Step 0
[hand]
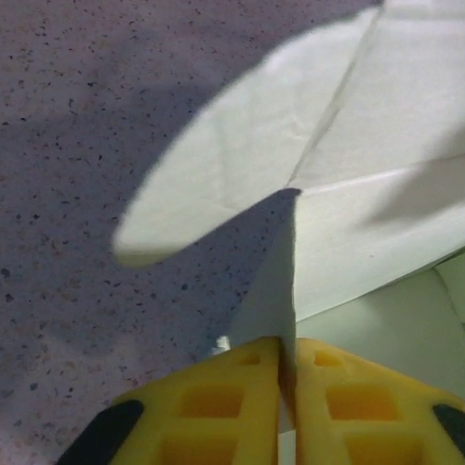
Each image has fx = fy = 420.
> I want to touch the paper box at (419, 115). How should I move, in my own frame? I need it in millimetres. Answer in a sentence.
Travel 22 millimeters to the right, 56 millimeters up and 1 millimeter forward.
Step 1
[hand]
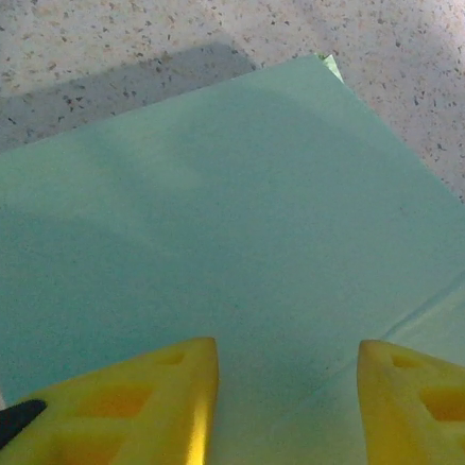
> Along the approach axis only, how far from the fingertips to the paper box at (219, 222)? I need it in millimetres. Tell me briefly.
About 41 millimeters along the axis.
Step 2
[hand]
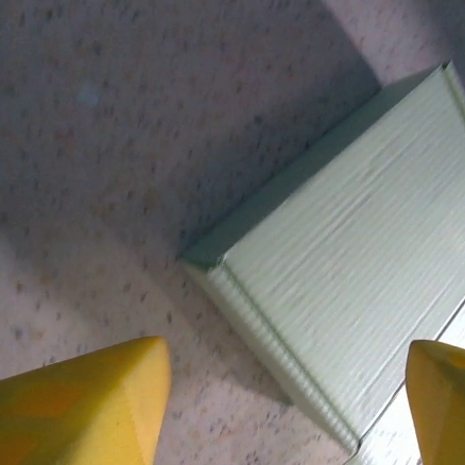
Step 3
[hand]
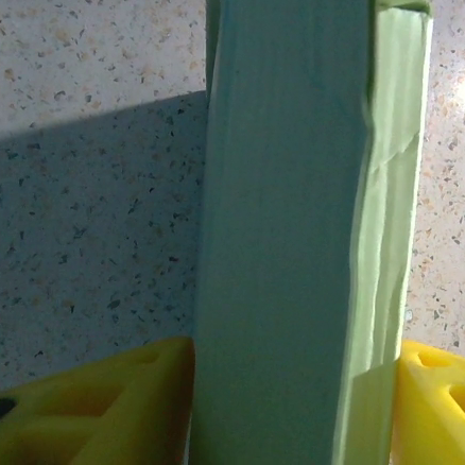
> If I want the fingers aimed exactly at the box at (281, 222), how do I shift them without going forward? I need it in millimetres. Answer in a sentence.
Shift 1 millimeter to the left and 39 millimeters up.
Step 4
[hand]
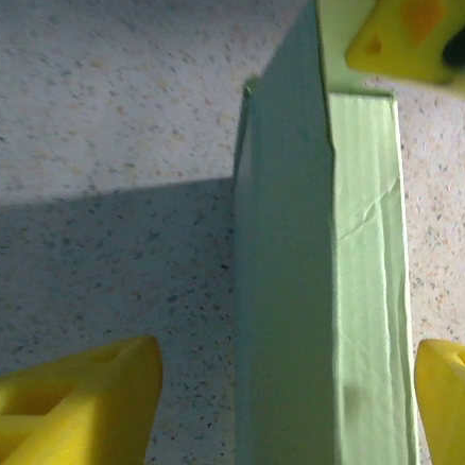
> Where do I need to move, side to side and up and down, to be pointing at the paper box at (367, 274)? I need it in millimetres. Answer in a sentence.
Shift it 20 millimeters to the right and 12 millimeters up.
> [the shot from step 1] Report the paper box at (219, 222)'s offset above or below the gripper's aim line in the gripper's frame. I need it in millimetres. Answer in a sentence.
Go 13 millimeters up.
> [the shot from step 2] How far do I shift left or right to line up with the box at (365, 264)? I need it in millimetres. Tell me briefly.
About 32 millimeters to the right.
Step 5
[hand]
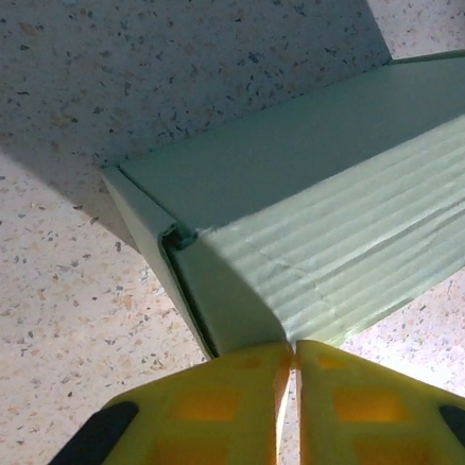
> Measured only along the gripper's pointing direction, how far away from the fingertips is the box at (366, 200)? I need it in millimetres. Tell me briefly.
Around 16 millimeters to go.
